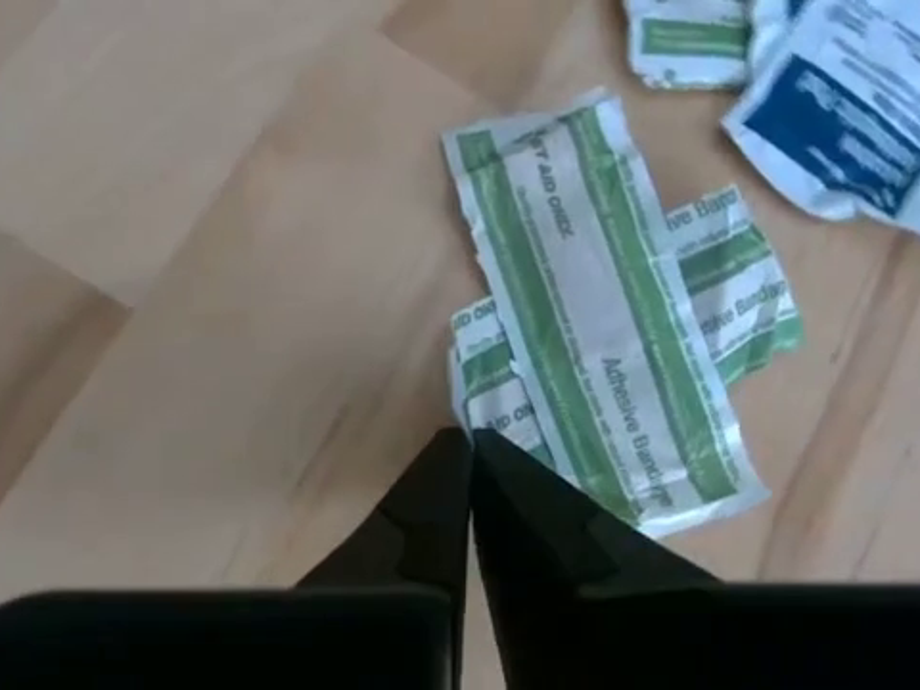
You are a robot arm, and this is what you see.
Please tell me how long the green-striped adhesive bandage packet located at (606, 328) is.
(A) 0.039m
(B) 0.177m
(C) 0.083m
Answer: (C)
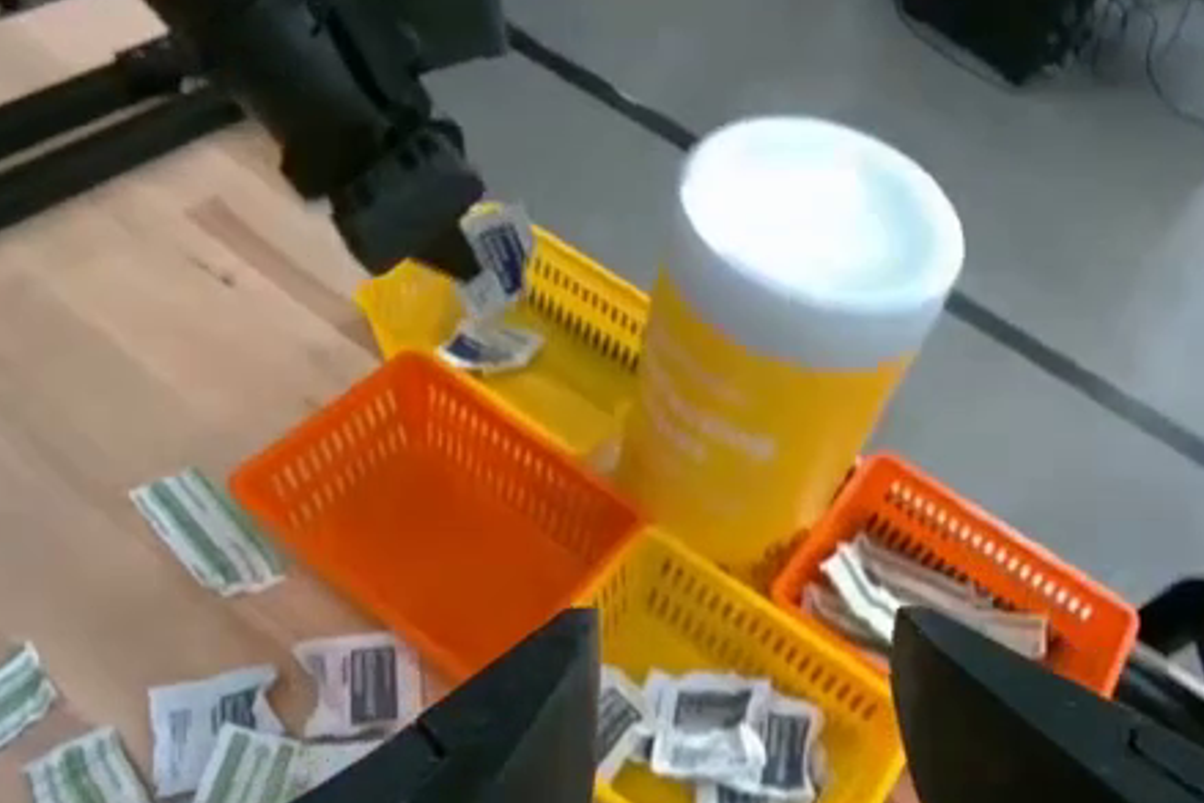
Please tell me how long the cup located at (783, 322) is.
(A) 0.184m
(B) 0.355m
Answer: (A)
